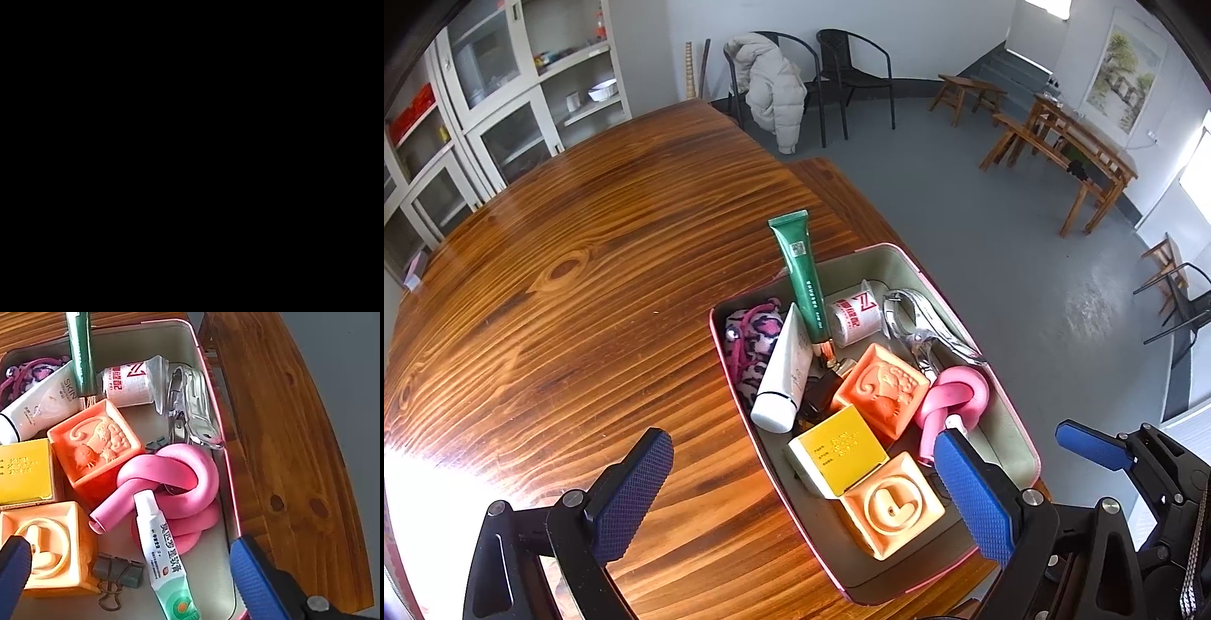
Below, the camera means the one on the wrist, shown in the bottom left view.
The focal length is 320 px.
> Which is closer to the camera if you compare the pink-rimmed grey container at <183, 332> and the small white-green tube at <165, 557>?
the small white-green tube
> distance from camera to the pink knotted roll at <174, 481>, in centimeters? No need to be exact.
19 cm
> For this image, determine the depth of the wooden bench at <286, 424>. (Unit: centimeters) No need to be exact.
62 cm
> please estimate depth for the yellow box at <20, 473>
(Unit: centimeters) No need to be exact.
17 cm
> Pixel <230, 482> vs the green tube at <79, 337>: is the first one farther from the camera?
no
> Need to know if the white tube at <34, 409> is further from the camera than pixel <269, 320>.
no
